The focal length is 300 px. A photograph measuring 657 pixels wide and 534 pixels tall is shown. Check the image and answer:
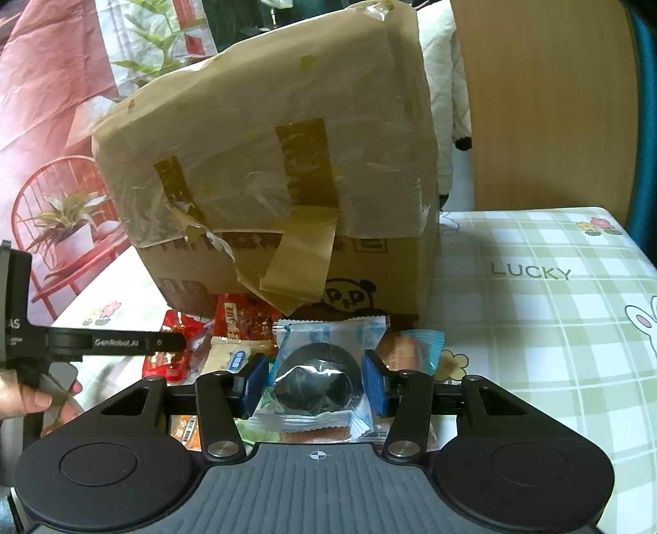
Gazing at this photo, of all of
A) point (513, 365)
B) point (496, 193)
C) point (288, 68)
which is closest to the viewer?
point (288, 68)

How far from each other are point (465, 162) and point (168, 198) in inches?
28.64

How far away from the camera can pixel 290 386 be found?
12.0cm

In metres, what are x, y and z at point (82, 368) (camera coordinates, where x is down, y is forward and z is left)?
(0.103, 0.302, 0.301)

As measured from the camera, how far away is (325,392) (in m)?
0.12

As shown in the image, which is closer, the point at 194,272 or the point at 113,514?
the point at 113,514

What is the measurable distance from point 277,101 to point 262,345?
17.3cm

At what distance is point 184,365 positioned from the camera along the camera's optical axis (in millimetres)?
260

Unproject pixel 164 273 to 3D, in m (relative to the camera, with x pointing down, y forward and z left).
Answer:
(-0.016, 0.302, 0.164)

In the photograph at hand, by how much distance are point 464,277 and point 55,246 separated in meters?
1.10

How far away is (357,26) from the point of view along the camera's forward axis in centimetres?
10.3

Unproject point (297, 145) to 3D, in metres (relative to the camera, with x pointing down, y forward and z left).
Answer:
(-0.078, 0.155, 0.011)

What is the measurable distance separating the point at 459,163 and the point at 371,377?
0.77 m

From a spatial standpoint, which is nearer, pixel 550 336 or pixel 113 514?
pixel 113 514

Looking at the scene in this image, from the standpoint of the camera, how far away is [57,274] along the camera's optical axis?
753 mm

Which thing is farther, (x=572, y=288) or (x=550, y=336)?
(x=572, y=288)

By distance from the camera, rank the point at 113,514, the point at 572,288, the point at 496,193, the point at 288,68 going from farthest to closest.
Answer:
1. the point at 496,193
2. the point at 572,288
3. the point at 288,68
4. the point at 113,514

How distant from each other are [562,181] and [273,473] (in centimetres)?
58.4

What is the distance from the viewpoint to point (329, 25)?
106mm

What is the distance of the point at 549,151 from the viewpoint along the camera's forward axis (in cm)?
37.1

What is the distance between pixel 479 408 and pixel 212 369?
0.20 meters

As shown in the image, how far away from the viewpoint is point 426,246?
191 mm

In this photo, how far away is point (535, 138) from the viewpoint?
0.38m
